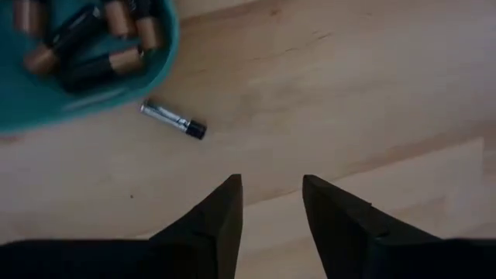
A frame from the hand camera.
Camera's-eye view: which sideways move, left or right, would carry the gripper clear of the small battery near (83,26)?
Right
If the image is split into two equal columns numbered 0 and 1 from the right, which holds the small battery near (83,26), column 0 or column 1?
Column 1
